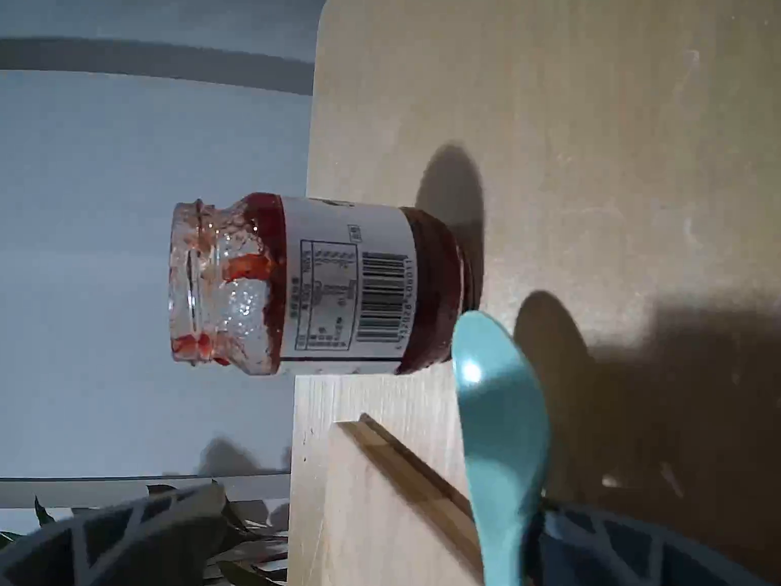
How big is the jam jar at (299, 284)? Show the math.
Physical size ≈ 9.0 cm
Edges: (169, 284), (475, 284)
Size in the image = 475 - 169 = 306 px
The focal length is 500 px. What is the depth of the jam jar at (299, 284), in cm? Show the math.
Distance from the camera = focal length * physical size / size in the image = 500 * 9.0 / 306 = 14.7 cm
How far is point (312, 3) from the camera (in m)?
1.510
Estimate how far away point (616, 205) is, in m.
0.100
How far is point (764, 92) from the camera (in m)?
0.067
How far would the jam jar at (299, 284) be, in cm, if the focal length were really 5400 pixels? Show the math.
Distance from the camera = focal length * physical size / size in the image = 5400 * 9.0 / 306 = 158.8 cm
